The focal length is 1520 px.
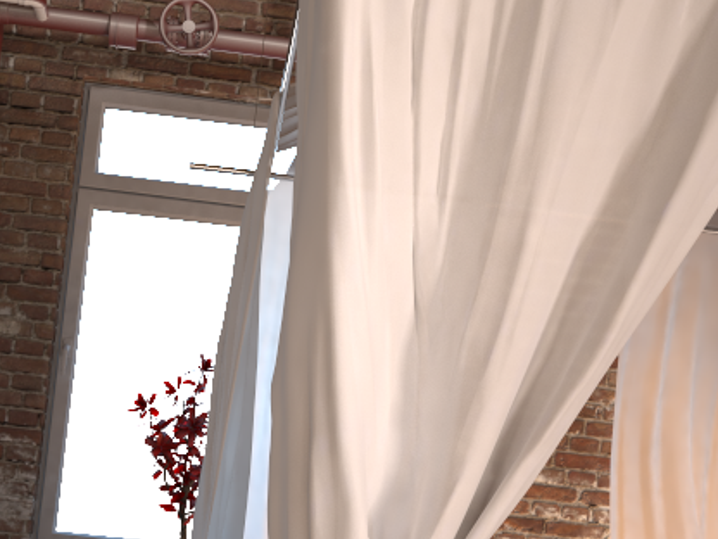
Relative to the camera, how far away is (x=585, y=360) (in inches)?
90.2

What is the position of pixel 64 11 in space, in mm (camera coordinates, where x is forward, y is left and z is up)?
(5533, 1047, 902)

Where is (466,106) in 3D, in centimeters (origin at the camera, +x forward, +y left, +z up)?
(239, -16, 25)

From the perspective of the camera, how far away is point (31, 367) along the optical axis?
5.69 metres

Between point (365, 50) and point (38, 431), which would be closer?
point (365, 50)

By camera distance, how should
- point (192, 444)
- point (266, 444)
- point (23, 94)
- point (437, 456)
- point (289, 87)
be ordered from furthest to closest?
point (23, 94) > point (192, 444) > point (266, 444) > point (289, 87) > point (437, 456)

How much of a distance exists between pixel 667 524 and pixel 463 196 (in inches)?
96.3

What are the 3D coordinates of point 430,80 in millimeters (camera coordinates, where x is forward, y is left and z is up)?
(2377, -107, 284)

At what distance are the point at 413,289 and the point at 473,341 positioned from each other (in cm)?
14

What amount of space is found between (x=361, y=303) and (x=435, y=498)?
310 millimetres

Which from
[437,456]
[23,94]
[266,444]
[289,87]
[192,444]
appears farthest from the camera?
[23,94]

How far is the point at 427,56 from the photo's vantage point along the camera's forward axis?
237 centimetres

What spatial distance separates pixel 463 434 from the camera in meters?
2.26

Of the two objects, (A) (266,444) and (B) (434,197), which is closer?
(B) (434,197)

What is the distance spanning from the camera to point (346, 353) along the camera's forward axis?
223cm

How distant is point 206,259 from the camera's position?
592cm

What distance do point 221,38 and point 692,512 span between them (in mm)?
2390

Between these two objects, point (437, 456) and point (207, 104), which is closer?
point (437, 456)

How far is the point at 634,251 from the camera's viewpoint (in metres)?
2.34

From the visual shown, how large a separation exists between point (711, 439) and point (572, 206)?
2461 millimetres

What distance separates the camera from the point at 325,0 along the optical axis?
7.69 feet

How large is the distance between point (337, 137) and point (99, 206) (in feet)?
12.3

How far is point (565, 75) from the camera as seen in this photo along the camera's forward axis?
2355mm
